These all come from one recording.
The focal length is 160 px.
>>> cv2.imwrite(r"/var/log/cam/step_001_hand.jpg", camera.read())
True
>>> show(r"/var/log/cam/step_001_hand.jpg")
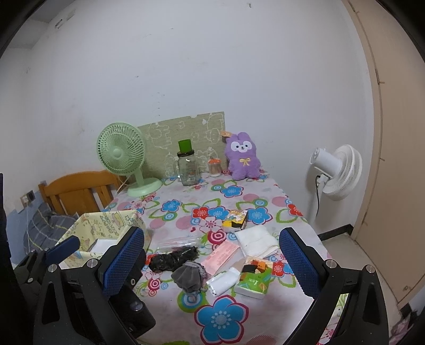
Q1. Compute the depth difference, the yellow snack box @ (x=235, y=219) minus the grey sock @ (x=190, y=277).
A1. Approximately 15.5 cm

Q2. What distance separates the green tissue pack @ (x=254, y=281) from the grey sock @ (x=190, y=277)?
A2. Approximately 10.7 cm

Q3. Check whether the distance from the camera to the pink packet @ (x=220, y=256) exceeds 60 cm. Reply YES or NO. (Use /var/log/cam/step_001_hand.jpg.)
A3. NO

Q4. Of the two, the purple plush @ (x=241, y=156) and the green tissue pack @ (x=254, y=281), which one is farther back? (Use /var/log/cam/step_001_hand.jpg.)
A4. The purple plush

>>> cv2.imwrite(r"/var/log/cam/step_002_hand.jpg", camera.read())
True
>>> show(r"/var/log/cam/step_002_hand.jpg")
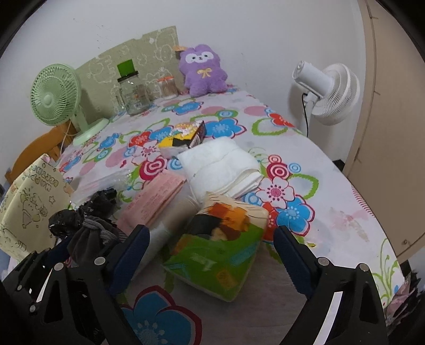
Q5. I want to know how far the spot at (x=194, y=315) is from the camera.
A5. Approximately 9.0 cm

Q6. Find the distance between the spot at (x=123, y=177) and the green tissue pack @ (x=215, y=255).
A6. Approximately 19.2 cm

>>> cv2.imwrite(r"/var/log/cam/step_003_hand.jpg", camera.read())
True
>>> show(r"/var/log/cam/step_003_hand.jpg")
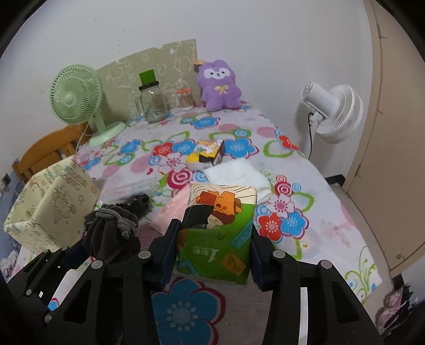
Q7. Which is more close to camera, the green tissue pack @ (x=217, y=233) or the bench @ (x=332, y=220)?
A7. The green tissue pack

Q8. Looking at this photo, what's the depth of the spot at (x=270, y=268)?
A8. Approximately 7.1 cm

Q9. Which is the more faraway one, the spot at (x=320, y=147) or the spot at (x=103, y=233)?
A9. The spot at (x=320, y=147)

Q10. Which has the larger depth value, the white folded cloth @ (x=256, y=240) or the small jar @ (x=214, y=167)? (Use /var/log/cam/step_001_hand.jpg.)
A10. The small jar

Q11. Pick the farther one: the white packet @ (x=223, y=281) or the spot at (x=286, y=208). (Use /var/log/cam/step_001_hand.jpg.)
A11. The spot at (x=286, y=208)

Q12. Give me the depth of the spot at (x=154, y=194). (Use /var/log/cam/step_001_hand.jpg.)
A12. Approximately 65.2 cm

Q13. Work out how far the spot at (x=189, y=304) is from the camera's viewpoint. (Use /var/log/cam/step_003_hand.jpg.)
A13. Approximately 12.9 cm

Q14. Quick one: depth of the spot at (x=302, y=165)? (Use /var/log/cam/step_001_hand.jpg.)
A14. Approximately 80.8 cm

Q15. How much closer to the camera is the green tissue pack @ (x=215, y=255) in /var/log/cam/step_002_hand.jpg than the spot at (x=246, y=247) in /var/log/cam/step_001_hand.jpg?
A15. 21.6 cm

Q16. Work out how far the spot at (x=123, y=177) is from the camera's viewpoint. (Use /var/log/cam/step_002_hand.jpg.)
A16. Approximately 22.3 cm

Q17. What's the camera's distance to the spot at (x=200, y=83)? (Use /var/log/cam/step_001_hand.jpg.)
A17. Approximately 64.9 cm

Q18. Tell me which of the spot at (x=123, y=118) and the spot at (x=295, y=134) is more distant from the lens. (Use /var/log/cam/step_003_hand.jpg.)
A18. The spot at (x=295, y=134)

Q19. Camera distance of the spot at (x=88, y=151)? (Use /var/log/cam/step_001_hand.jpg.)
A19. Approximately 74.9 cm

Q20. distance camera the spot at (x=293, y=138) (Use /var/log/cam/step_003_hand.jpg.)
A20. Approximately 78.6 cm

